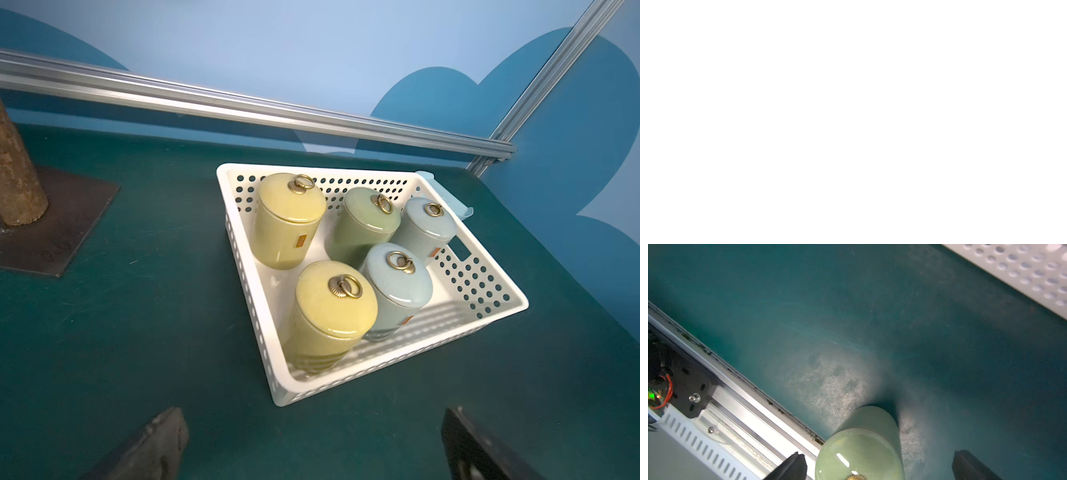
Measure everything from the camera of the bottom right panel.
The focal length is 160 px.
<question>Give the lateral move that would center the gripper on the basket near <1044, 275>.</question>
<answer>right 6.5 in</answer>
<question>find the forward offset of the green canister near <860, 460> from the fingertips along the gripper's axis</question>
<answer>~1.0 in</answer>
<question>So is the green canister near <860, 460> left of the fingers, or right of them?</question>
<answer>left</answer>
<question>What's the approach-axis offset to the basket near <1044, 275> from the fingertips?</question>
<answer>~5.1 in</answer>
